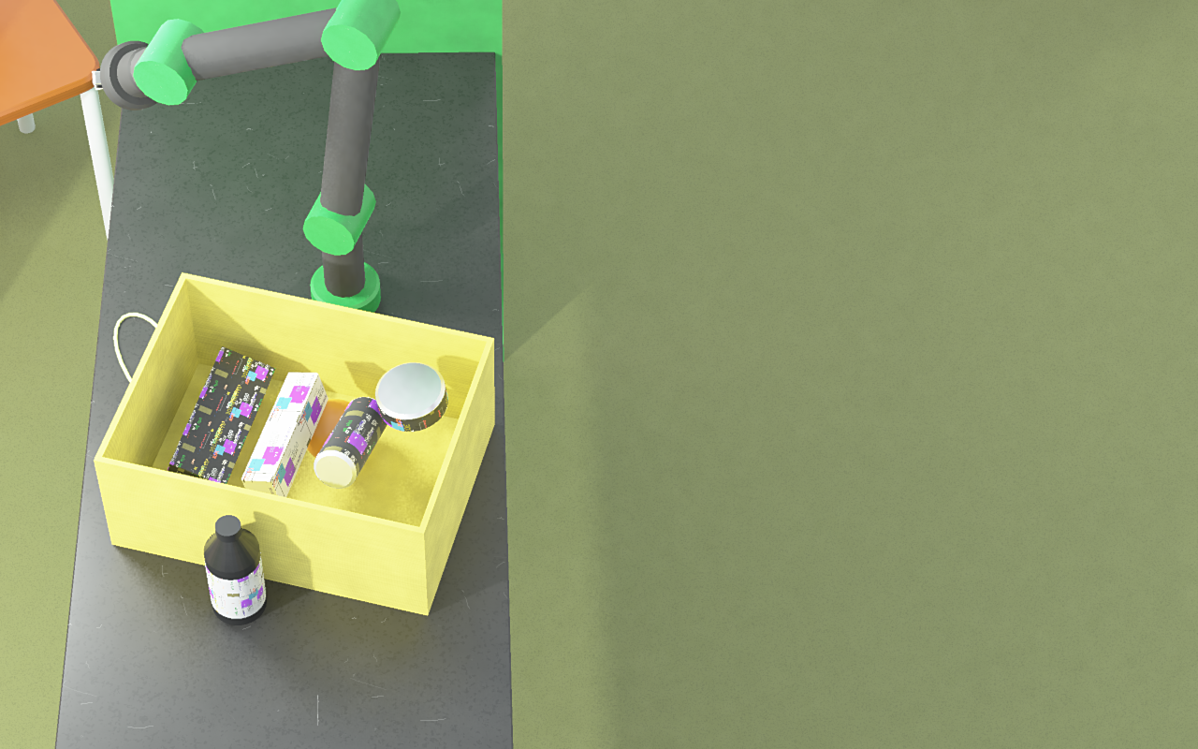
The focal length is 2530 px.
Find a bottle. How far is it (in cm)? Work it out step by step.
Pixel: (235, 572)
Endpoints: (207, 574), (261, 565)
Span in pixels = √((261 − 207)² + (574 − 565)²) = 55 px
Actual span ≈ 6.4 cm
Depth = focal length × actual span / span in pixels = 2530 × 6.4 / 55 = 294.4 cm
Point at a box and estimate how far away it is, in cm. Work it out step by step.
Pixel: (222, 418)
Endpoints: (194, 408), (248, 431)
Span in pixels = √((248 − 194)² + (431 − 408)²) = 59 px
Actual span ≈ 7.2 cm
Depth = focal length × actual span / span in pixels = 2530 × 7.2 / 59 = 308.7 cm
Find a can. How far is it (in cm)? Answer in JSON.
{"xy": [350, 444], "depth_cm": 299.9}
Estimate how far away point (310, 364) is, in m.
3.203
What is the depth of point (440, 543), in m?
3.014
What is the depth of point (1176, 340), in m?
4.255
